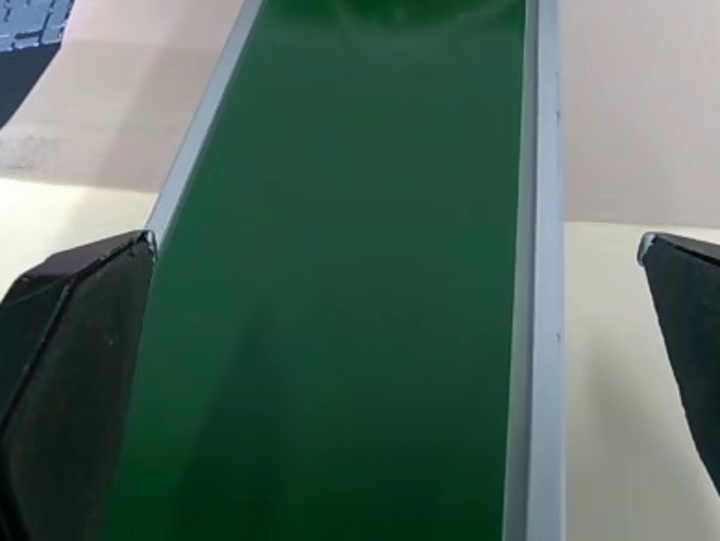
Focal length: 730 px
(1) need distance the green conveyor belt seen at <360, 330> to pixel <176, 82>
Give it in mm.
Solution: I'd say 203 millimetres.
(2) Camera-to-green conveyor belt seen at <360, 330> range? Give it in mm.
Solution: It's roughly 141 millimetres from the lens.
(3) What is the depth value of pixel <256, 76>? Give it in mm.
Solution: Roughly 192 millimetres.
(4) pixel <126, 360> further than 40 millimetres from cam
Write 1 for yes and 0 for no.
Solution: 1
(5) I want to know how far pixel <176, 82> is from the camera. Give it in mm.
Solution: Maybe 304 millimetres.
